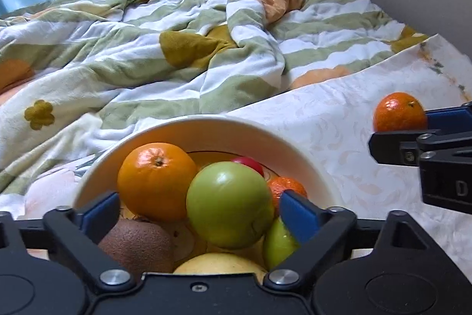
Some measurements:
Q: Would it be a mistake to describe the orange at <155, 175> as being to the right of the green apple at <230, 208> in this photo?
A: yes
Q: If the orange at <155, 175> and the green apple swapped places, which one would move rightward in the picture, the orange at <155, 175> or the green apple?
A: the orange
